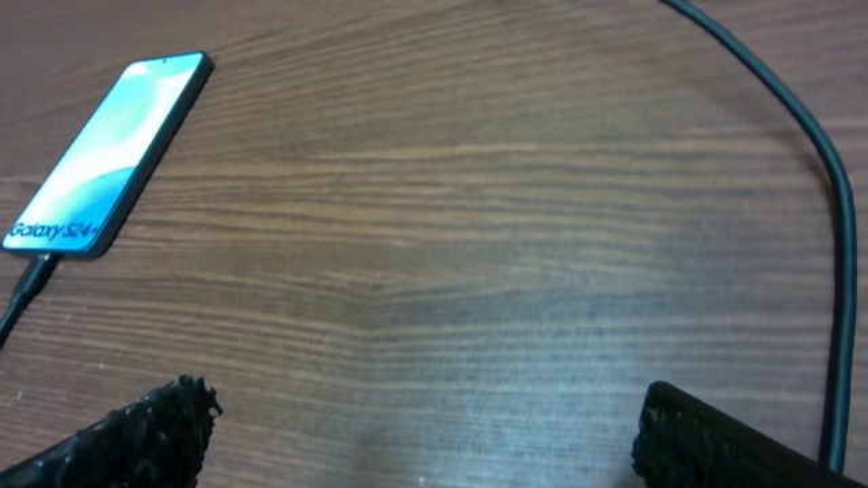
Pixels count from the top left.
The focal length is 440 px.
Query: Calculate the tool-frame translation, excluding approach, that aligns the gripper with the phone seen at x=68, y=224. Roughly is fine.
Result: It's 201 millimetres left and 20 millimetres down in the gripper's frame.
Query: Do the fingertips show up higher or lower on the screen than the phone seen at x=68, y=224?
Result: The fingertips are lower in the picture.
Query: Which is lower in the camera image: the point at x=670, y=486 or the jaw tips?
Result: In the camera image, the point at x=670, y=486 appears lower than the jaw tips.
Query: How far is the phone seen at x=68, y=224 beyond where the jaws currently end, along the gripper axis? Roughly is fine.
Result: 150 millimetres.
